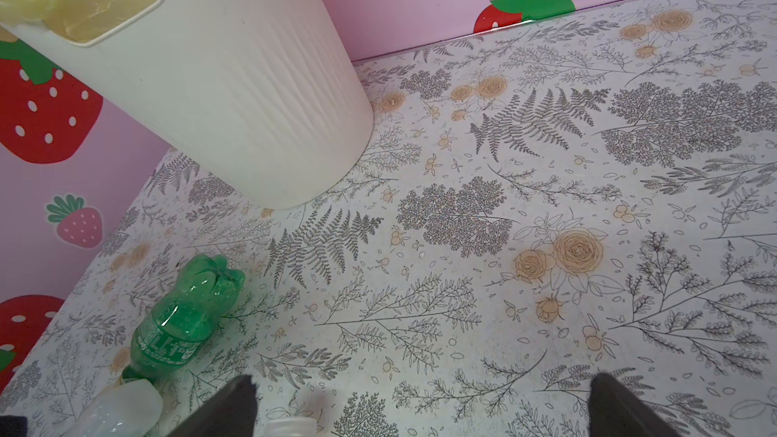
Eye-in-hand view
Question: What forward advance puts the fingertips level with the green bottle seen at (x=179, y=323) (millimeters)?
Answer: 195 mm more.

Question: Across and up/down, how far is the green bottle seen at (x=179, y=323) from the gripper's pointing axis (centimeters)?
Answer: Move 24.1 cm left and 17.0 cm down.

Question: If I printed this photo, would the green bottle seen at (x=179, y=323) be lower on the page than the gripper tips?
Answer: No.

